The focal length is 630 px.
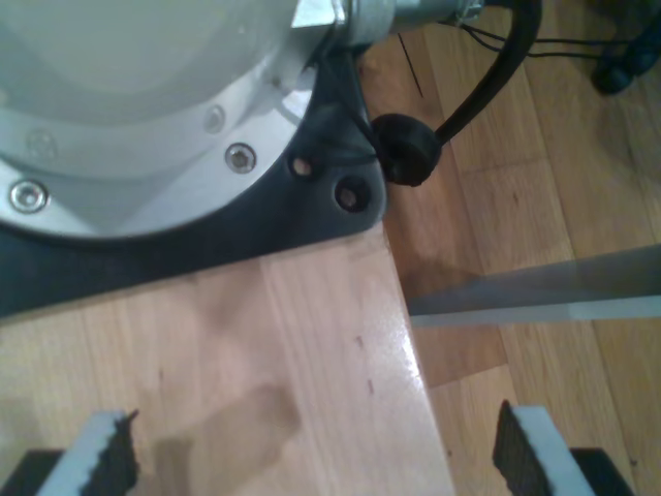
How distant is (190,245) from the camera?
16.4 cm

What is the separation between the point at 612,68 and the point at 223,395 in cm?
117.9

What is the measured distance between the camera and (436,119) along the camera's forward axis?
104.4cm

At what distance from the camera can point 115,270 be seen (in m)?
0.158

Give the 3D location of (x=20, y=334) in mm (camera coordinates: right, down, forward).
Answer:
(-81, 21, 165)

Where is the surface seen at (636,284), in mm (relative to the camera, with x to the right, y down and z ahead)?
(202, 21, 421)

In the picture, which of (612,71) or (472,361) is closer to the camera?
(472,361)

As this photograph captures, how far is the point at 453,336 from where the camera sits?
0.997m

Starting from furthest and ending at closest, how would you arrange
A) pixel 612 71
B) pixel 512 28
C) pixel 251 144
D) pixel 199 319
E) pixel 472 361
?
pixel 612 71 > pixel 472 361 > pixel 512 28 > pixel 199 319 > pixel 251 144

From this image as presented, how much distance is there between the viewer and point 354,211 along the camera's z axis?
195 mm

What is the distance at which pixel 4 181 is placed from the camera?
13.0 centimetres

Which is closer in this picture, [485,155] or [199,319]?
[199,319]

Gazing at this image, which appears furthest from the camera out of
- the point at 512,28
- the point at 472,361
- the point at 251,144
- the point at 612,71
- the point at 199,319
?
the point at 612,71

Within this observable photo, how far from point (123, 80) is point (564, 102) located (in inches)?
46.15

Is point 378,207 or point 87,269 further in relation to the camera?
point 378,207

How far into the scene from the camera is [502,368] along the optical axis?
1.014 metres

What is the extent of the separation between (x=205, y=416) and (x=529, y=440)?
0.317 feet

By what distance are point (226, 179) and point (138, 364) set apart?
0.187 ft

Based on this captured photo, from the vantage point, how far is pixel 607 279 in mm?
497

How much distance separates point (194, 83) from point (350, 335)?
0.117 metres

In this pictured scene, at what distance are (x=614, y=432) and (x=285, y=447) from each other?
103.9cm

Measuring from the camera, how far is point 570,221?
43.73 inches

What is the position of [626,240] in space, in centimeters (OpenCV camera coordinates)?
(53.2, -2.3, 114.8)
